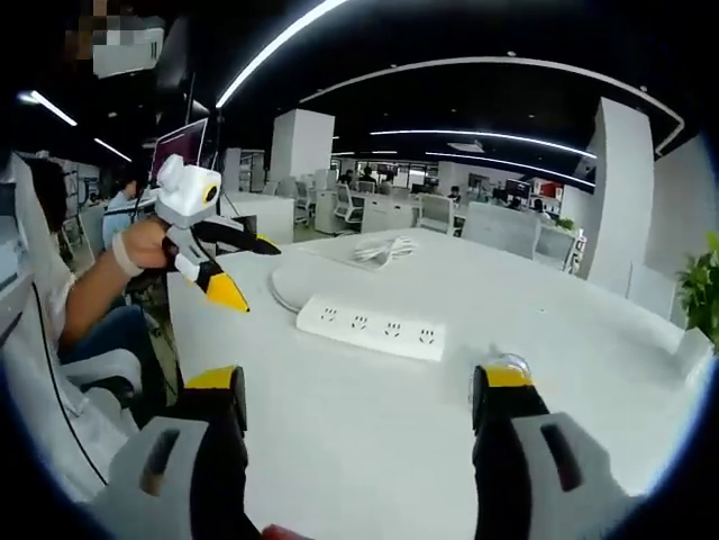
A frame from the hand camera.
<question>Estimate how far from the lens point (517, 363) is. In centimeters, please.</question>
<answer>21.5</answer>
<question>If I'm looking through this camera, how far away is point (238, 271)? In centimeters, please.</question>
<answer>49.8</answer>
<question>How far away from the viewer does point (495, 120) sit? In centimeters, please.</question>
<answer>315.2</answer>
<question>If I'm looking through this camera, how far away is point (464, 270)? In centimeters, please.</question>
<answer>63.2</answer>
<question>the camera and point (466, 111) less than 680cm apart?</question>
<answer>yes</answer>
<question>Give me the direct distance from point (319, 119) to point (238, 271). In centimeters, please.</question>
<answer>514.6</answer>
